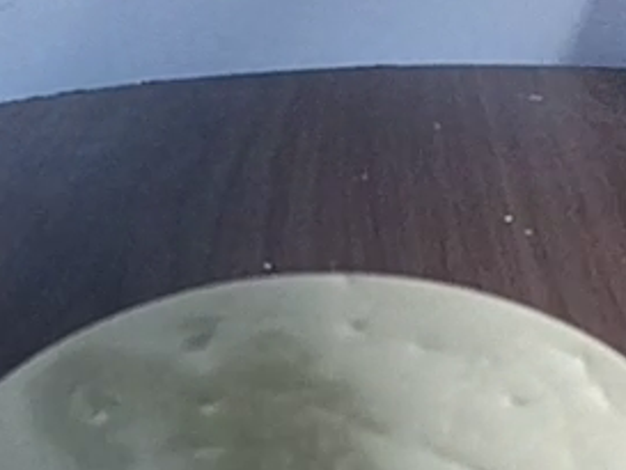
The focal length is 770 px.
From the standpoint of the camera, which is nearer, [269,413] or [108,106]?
[269,413]

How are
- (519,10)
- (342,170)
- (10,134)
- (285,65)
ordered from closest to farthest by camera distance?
(342,170), (10,134), (519,10), (285,65)

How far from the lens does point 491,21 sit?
1.629 ft

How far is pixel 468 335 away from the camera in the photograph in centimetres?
8.1

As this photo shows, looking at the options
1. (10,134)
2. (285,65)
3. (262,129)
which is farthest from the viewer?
(285,65)

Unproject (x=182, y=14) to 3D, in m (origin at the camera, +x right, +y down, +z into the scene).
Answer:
(-0.088, -0.153, 0.516)

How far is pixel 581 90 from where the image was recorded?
39.5 cm

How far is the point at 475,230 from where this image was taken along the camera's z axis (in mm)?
256

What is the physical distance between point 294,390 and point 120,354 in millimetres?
21

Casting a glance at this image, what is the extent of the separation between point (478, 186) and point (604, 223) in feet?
0.169

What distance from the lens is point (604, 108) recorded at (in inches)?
14.62

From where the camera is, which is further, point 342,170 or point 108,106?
point 108,106

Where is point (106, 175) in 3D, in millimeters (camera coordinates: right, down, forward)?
(-89, -27, 329)

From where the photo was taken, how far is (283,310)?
8.7 cm

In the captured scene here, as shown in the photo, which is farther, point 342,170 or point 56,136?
point 56,136

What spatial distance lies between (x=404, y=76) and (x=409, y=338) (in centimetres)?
36.0

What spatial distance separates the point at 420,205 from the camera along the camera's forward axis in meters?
0.277

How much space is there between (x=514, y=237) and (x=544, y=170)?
2.38 inches

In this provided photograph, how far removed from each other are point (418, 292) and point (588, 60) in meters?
0.471

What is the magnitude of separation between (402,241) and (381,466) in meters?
0.189

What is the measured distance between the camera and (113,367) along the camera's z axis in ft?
0.260

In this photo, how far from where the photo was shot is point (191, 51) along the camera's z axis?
1.731ft

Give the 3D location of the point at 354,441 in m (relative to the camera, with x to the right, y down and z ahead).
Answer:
(0.004, 0.019, 0.069)
